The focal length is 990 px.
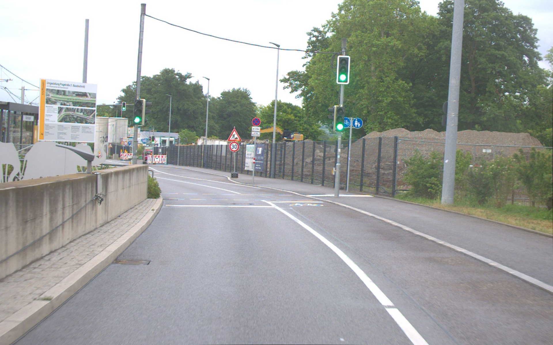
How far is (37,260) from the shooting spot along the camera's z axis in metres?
11.4

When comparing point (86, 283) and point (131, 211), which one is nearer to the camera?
point (86, 283)

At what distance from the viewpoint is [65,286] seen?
10019 mm

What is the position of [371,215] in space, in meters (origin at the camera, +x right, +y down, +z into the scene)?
(2.37, 1.13, 24.17)

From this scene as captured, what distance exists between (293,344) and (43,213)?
4.96 m

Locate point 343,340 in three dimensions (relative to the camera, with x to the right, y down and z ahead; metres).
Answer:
(0.57, 1.42, 8.21)

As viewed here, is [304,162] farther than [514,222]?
Yes

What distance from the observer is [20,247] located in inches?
422

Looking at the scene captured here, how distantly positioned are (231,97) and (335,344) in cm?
4998

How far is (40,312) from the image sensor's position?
8551 millimetres

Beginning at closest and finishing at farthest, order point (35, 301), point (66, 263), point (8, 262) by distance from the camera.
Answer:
point (35, 301) → point (8, 262) → point (66, 263)

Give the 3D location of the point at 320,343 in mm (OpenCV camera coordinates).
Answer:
(367, 1403, 7948)

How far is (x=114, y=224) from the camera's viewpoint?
1810 centimetres

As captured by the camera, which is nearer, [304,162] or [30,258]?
[30,258]

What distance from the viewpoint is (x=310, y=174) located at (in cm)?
5088

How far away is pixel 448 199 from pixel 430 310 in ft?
59.0

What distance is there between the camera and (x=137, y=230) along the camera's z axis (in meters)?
17.2

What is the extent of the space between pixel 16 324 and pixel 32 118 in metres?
43.9

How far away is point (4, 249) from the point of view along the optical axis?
9.86 metres

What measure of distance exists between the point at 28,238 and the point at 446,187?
21.1 meters

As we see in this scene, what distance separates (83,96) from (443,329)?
42910 millimetres

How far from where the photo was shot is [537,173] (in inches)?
965

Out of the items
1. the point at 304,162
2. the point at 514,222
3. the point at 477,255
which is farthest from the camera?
the point at 304,162
